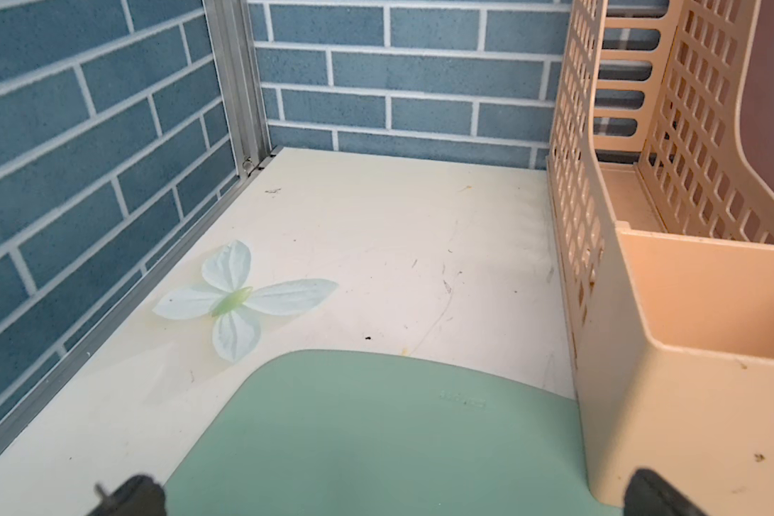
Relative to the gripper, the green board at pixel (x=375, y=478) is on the left.
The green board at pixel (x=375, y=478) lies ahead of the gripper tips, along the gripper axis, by 2.9 in.
